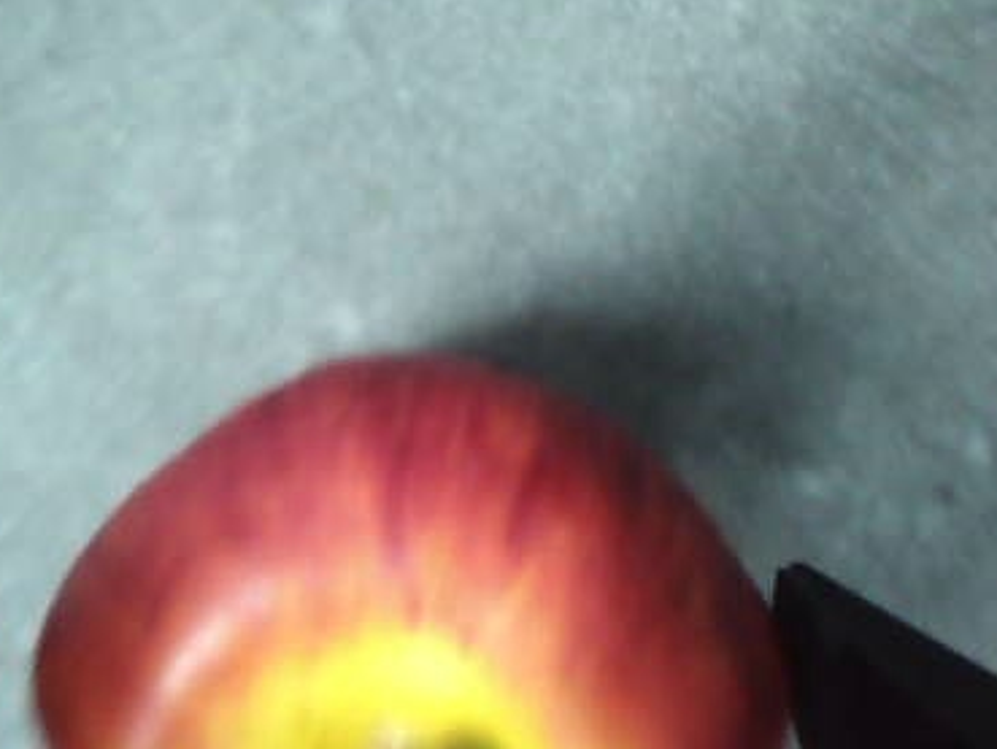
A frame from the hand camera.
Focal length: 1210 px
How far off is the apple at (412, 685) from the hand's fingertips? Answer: Around 0.026 m to the apple at (412, 685).
